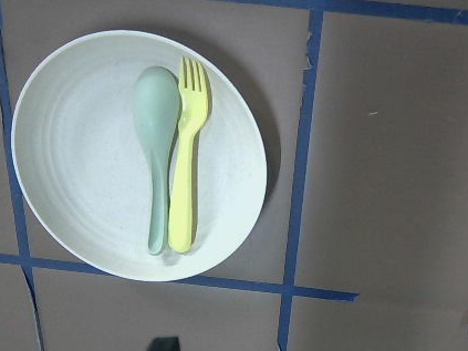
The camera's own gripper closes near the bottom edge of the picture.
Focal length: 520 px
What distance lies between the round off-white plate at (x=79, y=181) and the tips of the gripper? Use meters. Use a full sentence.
From the end effector fingertips to the round off-white plate at (x=79, y=181) it is 0.337 meters.
